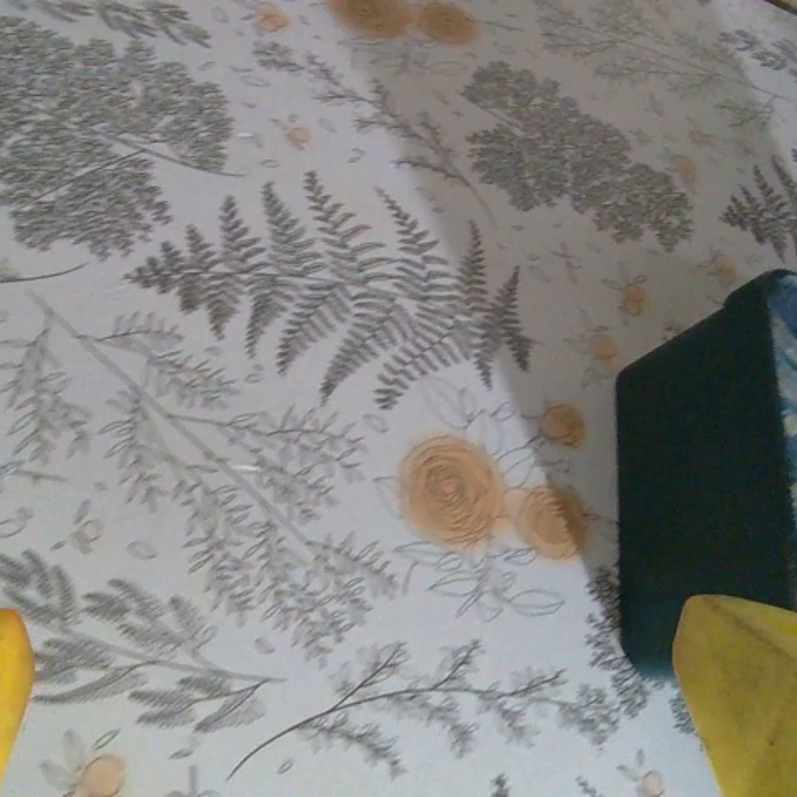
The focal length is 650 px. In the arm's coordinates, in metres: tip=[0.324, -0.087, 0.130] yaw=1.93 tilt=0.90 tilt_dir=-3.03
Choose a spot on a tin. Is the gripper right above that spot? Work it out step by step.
Tin: pixel (749, 465)
Spot straight below the gripper: (241, 661)
Error right in the image ≈ 0.140 m
Error up in the image ≈ 0.051 m
Image right, in the arm's axes = (cos(yaw), sin(yaw)) = (cos(1.93), sin(1.93)) = (-0.352, 0.936)
Image up, in the arm's axes = (-sin(yaw), cos(yaw)) = (-0.936, -0.352)
Move = error right × image right + error up × image up = 0.140 × (-0.352, 0.936) + 0.051 × (-0.936, -0.352) = (-0.097, 0.113) m
Goal = tip + move = (0.324, -0.087) + (-0.097, 0.113) = (0.227, 0.026) m
Distance to move = √((-0.097)² + 0.113²) = 0.149 m
Lined up (within 0.02 m)? 0.149 ≥ 0.02, so no
